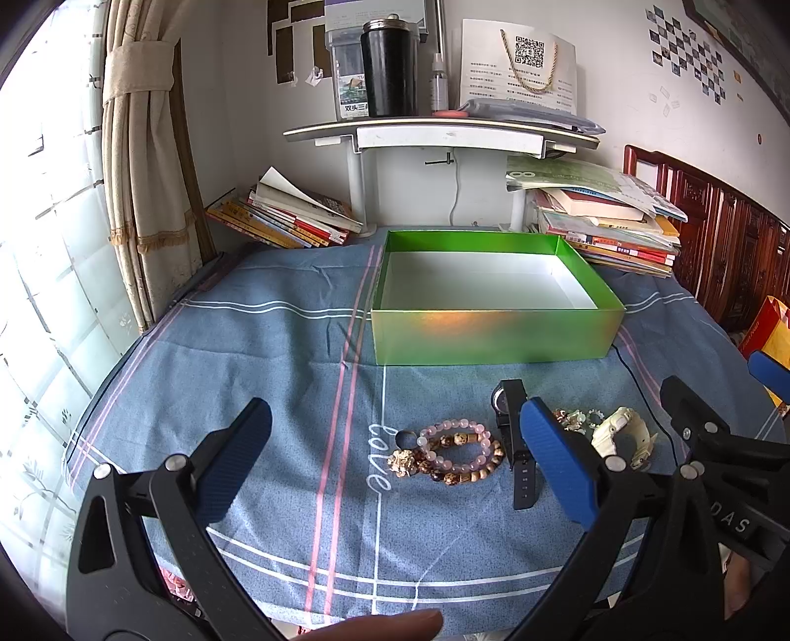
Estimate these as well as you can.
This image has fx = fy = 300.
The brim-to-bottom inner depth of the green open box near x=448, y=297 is 7 cm.
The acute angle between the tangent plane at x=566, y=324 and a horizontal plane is 89 deg.
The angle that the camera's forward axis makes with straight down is 52 deg.
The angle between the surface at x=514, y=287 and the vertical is 88 deg.
